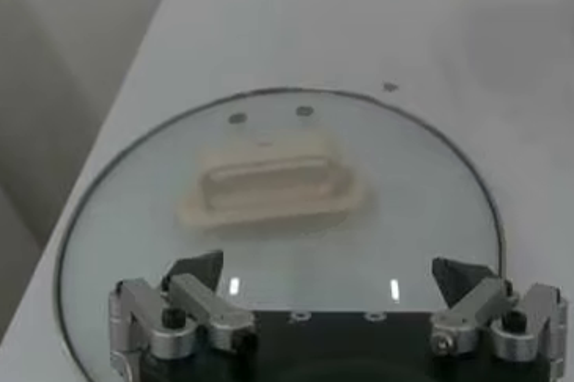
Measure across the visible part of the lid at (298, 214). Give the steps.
Real span ≈ 28.7 cm
Edge pixels: (55, 296), (466, 158)
Apparent span = √((466 - 55)² + (296 - 158)²) = 434 px
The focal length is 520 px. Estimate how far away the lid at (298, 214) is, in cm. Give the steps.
Depth = focal length · real span / apparent span = 520 · 28.7 / 434 = 34.4 cm
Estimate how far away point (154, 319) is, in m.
0.153
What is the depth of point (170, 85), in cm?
47.0
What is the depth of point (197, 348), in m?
0.148
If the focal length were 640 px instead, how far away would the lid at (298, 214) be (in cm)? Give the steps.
Depth = focal length · real span / apparent span = 640 · 28.7 / 434 = 42.3 cm
